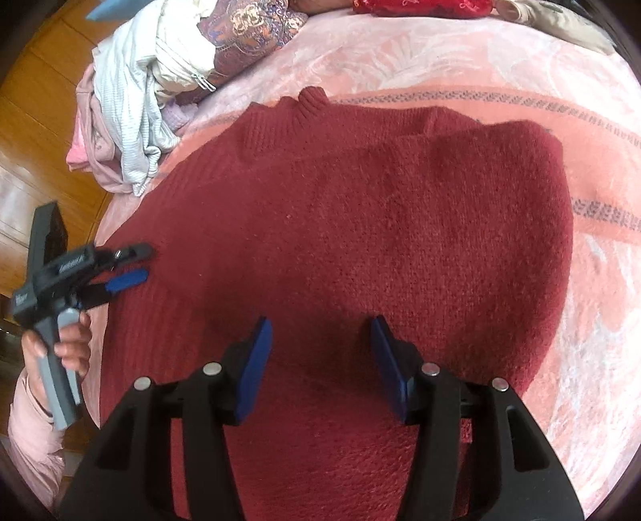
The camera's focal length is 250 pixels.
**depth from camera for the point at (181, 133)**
It's roughly 0.411 m from the lens.

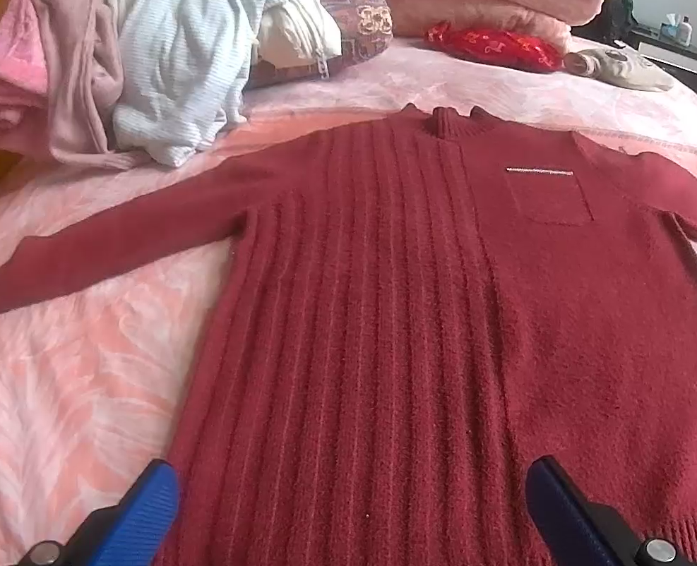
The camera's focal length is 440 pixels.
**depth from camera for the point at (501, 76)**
It's roughly 0.728 m from the lens.

